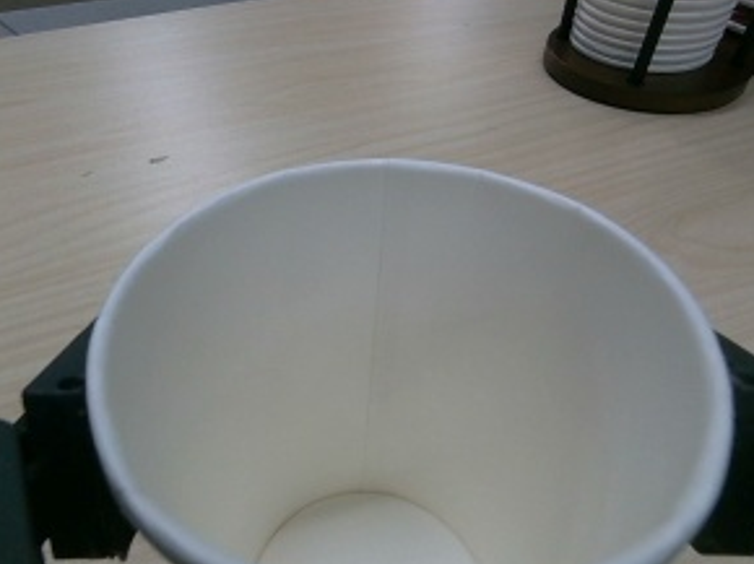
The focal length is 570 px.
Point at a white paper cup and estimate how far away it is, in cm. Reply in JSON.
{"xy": [409, 383], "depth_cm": 10.4}
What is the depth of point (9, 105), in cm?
30.5
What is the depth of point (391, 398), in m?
0.107
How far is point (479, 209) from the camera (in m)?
0.084
